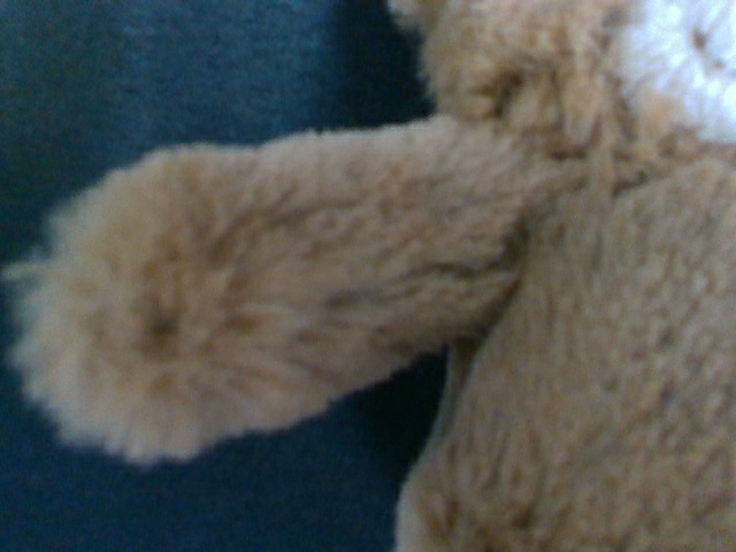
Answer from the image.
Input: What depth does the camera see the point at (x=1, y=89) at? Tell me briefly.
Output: 10.4 centimeters from the camera.
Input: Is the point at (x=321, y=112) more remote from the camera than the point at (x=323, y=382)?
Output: yes
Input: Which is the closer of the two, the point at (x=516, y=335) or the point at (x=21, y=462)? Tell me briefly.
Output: The point at (x=516, y=335), it seems.
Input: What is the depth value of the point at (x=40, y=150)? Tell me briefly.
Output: Roughly 10.3 centimeters from the viewpoint.
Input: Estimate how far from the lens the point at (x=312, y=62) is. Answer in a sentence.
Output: The point at (x=312, y=62) sits about 10.3 centimeters away.
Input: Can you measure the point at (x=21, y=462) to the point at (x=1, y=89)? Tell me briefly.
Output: About 5.5 centimeters.
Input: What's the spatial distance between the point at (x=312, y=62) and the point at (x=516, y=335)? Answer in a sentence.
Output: They're about 5.6 centimeters apart.
